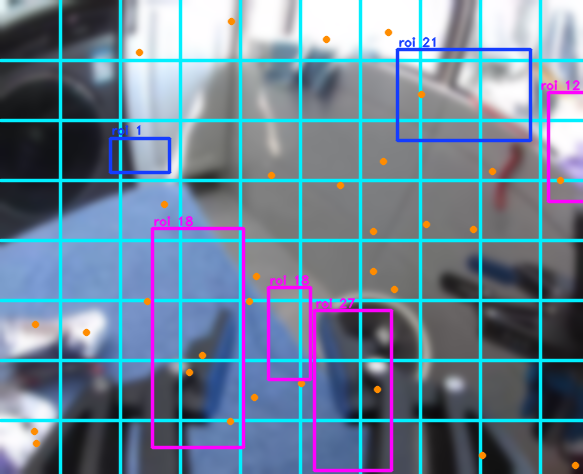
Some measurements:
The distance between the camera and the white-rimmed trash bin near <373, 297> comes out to 55.4 cm.
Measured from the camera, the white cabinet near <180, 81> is 75.1 cm away.
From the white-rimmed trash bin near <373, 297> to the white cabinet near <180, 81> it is 88.7 cm.
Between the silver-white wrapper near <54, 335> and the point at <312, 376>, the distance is 23.4 cm.
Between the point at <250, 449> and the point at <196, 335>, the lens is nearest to the point at <250, 449>.
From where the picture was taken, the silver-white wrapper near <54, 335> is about 14.7 cm away.
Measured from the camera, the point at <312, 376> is 21.8 cm away.
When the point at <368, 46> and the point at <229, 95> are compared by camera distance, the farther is the point at <229, 95>.
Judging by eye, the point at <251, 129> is 90.3 cm from the camera.
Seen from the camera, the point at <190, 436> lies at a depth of 15.9 cm.
